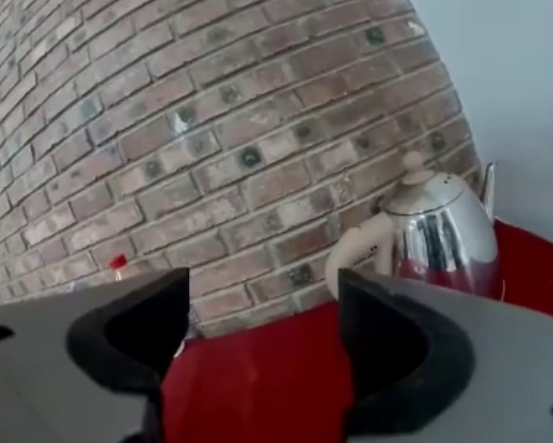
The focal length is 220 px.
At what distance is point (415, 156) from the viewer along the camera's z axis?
0.212 metres

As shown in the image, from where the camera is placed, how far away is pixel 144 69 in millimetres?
300

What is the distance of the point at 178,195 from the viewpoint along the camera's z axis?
0.373 m

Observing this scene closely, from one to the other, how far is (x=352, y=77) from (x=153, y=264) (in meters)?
0.517

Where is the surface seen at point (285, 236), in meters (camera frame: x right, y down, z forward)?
(0.016, 0.028, 0.401)

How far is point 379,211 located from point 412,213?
0.596 feet

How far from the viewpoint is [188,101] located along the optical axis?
1.067 ft

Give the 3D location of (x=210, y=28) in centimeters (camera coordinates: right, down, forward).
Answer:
(-11.6, -33.7, 28.6)

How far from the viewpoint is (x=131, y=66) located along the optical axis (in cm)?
29.6

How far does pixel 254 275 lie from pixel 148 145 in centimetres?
30.7

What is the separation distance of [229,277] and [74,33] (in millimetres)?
634

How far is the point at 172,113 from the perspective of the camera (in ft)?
1.081

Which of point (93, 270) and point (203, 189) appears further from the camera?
point (93, 270)

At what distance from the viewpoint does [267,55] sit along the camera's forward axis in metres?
0.308

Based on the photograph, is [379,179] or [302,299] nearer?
[379,179]

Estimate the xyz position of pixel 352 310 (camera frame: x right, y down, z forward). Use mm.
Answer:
(30, 35, 87)

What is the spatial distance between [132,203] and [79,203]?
13.9 centimetres

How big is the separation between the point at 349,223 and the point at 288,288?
0.166 m

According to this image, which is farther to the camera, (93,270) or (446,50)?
(93,270)

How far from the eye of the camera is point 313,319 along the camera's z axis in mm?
387

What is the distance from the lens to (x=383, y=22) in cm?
29.4
